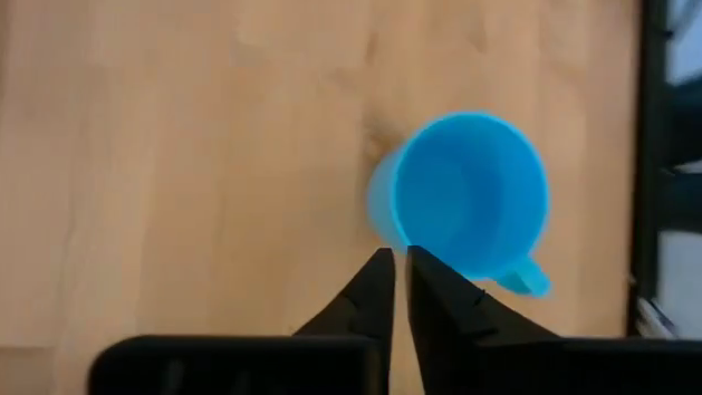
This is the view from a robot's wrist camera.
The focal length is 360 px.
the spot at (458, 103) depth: 28 cm
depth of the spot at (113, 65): 25 cm
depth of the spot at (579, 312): 29 cm
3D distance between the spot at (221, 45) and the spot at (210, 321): 20 cm
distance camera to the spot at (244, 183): 26 cm
